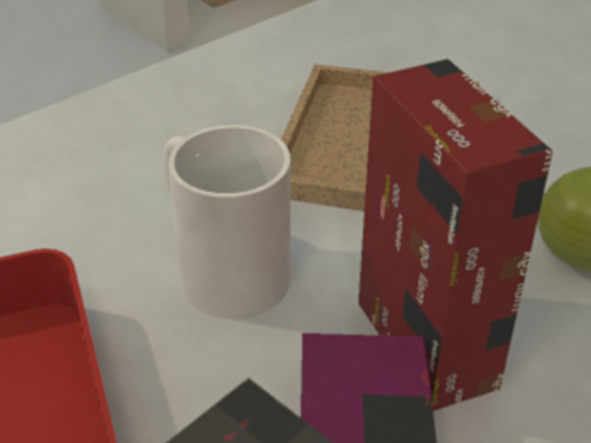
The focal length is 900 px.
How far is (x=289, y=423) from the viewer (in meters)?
0.228

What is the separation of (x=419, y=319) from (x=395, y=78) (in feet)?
0.417

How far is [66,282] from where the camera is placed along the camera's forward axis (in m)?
0.540

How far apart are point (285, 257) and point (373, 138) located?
0.352 ft

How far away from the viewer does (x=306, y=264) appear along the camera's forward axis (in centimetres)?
59.2

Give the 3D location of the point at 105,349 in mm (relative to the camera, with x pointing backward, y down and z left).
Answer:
(-533, 77, 114)

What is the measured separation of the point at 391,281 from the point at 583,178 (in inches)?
5.78

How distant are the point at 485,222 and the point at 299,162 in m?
0.267

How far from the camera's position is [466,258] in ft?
1.419

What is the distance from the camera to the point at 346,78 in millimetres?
749

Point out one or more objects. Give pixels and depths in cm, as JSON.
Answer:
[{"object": "mug", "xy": [232, 227], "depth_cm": 50.6}, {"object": "box", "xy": [449, 223], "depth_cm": 42.4}]

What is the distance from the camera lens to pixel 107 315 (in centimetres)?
55.5

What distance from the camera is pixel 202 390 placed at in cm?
51.1

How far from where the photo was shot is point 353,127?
27.85 inches

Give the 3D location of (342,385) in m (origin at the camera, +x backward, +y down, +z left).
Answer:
(-0.456, 0.082, -0.023)
